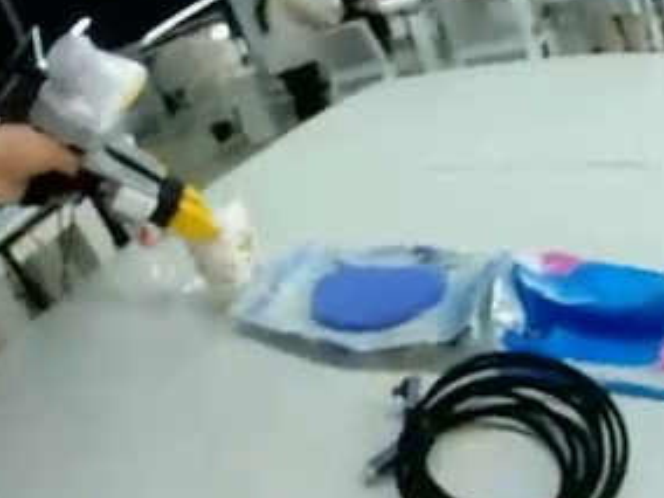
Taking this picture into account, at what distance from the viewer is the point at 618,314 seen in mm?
243

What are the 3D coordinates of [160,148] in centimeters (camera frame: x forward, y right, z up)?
(488.1, -177.4, 108.2)

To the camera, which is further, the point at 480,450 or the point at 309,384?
the point at 309,384

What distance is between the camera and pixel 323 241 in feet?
1.646

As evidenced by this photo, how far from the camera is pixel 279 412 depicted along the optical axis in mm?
302

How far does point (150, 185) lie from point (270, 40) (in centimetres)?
326.3

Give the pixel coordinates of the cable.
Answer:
[510,443]

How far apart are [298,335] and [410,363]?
10.1 centimetres

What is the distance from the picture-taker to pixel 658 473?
0.172 m

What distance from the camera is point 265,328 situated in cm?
39.7

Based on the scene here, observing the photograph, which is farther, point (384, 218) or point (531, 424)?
point (384, 218)

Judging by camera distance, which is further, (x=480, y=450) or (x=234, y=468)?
(x=234, y=468)

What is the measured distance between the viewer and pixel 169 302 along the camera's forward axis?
1.664ft

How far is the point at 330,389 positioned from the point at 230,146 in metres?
4.520

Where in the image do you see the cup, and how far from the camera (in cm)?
(225, 256), 41.5 cm

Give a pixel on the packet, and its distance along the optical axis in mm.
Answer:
[609, 305], 247 mm

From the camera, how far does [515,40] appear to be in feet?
7.851

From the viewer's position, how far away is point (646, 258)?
11.96 inches

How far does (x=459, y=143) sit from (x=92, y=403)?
52.7 cm

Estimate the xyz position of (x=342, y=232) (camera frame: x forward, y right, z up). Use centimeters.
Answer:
(50.8, 1.1, 1.7)
